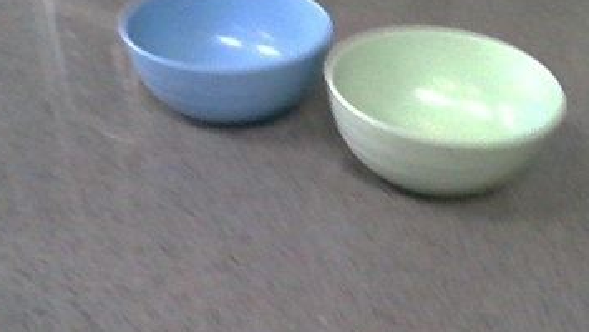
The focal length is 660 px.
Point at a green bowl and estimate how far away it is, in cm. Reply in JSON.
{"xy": [445, 110], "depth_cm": 43.4}
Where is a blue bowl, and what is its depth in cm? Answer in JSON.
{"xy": [228, 50], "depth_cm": 47.8}
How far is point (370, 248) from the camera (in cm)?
34.6
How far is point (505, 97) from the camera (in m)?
0.414
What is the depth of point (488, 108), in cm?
42.4
